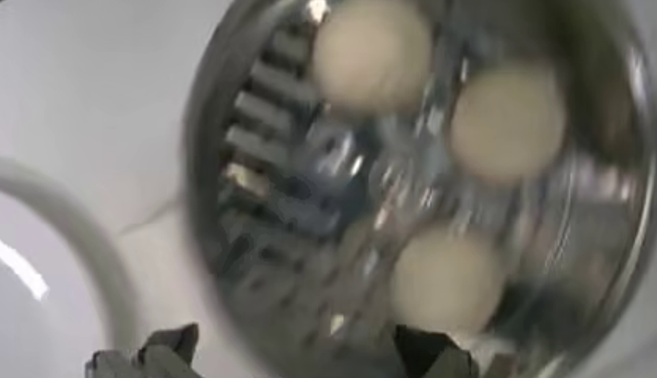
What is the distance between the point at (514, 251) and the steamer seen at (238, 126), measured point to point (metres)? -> around 0.216 metres
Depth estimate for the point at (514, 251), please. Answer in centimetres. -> around 38.6 centimetres
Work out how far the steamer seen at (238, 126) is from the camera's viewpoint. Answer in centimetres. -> around 33.8 centimetres
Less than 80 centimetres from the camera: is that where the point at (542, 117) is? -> yes
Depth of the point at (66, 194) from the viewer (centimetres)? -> around 43.9 centimetres
